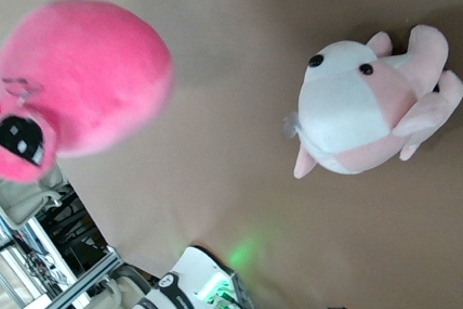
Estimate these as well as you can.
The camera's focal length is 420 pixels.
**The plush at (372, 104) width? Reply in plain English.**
Width-wise, the plush at (372, 104) comes in at 10 centimeters.

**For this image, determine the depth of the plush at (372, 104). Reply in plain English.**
Seen from the camera, the plush at (372, 104) lies at a depth of 34 centimeters.

